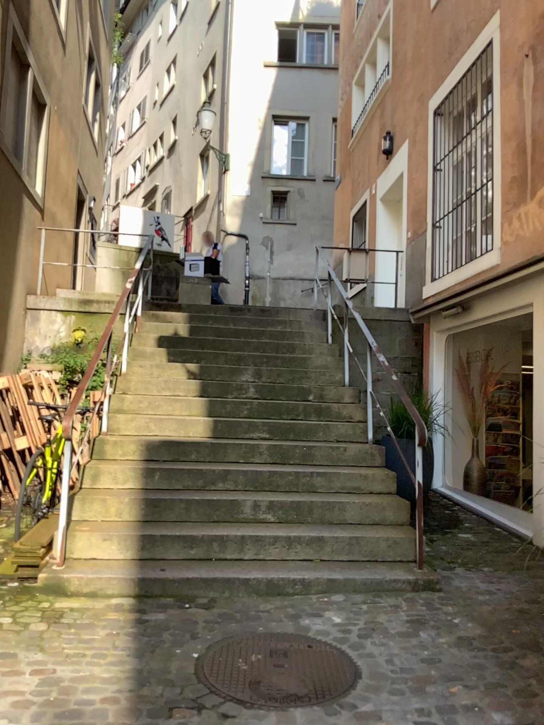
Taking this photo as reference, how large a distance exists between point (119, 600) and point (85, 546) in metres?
0.59

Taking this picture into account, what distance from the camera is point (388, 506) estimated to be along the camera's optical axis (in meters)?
4.36

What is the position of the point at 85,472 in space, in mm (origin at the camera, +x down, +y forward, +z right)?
(845, 4516, -1412)

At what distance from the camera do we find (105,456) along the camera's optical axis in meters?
4.77

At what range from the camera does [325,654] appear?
279 cm

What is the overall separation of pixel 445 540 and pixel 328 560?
123 cm

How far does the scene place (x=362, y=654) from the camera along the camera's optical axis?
2.82 metres

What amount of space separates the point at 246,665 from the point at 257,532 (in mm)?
1366

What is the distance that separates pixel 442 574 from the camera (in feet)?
12.7

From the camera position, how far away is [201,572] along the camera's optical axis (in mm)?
3621

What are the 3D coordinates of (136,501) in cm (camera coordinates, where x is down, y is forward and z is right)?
(99, 421, -96)

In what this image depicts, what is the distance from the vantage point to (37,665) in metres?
2.60

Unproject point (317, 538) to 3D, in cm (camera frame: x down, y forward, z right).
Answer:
(119, 403, 30)

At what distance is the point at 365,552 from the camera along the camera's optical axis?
3.93 m

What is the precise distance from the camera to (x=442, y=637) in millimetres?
2984
